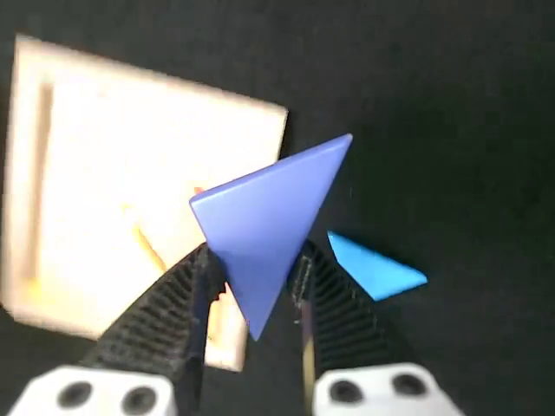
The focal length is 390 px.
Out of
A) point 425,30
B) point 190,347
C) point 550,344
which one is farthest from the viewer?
point 550,344

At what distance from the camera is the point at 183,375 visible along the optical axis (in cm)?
7.9

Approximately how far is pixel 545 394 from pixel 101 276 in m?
0.225

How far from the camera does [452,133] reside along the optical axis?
0.171 m

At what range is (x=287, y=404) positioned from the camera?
0.203m

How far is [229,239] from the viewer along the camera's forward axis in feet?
0.383

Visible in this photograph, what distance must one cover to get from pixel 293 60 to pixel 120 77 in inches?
3.06

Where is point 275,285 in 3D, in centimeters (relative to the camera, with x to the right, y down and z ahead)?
(0.1, 2.6, 12.3)

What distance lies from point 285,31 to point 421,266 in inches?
4.80

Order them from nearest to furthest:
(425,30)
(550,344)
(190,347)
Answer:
(190,347) < (425,30) < (550,344)

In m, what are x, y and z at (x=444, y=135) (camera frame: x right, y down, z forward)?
(0.075, -0.029, 0.172)

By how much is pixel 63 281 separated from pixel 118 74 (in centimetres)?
10.4

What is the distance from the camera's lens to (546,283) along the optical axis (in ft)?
0.591

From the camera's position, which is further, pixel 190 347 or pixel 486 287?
pixel 486 287

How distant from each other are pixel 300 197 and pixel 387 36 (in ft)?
0.318

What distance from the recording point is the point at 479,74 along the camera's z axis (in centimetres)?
16.6

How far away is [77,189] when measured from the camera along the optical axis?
0.189 metres

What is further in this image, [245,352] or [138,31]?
[245,352]

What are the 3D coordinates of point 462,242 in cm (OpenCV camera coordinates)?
(8.6, 1.8, 18.0)

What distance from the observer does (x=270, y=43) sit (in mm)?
170

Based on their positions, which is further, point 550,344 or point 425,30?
point 550,344

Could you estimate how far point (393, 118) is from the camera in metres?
0.172

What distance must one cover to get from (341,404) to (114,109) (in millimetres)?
159
